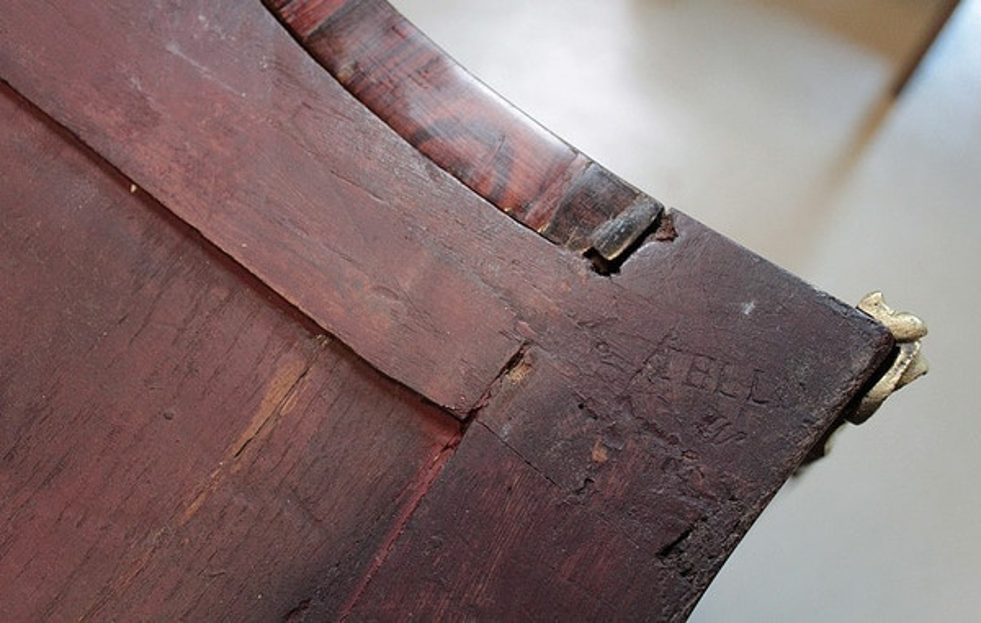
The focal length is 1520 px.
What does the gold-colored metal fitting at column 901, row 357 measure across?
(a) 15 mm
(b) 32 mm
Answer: (b) 32 mm
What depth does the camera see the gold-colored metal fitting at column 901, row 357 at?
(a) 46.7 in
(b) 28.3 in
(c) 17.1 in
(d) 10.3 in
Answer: (c) 17.1 in
